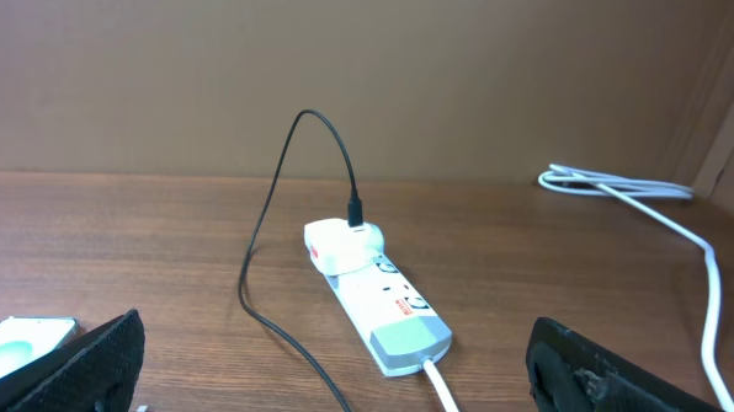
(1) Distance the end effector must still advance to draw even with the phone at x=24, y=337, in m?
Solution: The phone at x=24, y=337: 0.165 m.
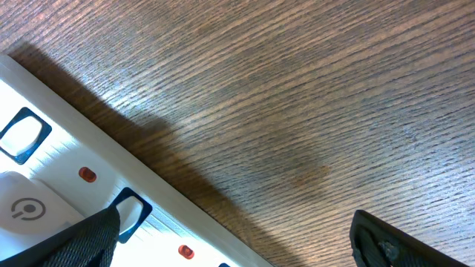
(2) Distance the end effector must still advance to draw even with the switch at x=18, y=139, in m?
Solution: The switch at x=18, y=139: 0.016 m.
